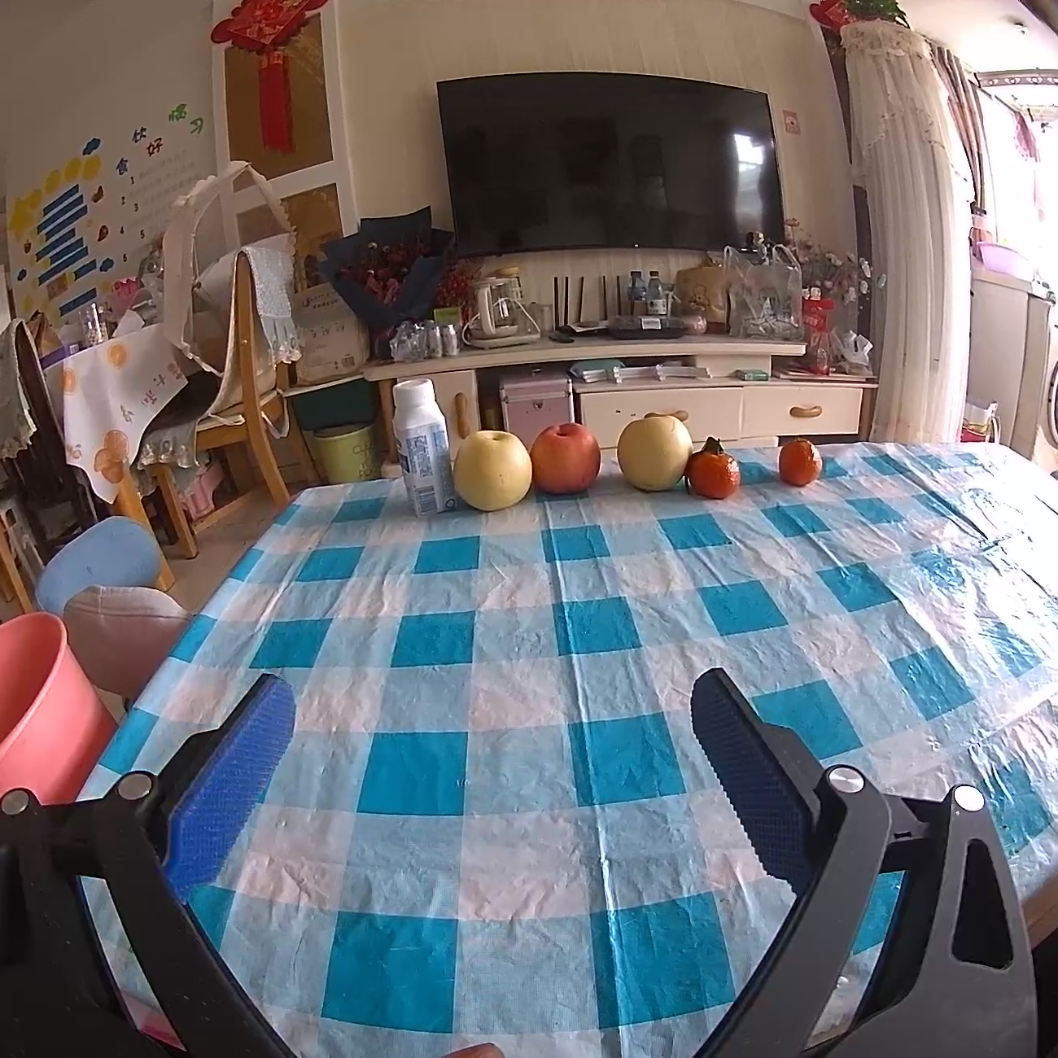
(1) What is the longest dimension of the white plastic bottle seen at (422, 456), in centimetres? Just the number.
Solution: 13.9
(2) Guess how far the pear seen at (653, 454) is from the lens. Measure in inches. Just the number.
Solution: 18.9
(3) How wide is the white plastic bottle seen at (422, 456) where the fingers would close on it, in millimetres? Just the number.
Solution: 50
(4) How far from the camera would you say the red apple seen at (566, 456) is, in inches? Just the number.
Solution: 19.5
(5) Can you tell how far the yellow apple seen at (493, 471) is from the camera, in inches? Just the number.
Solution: 18.7
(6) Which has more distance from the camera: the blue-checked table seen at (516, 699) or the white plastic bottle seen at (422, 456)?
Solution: white plastic bottle
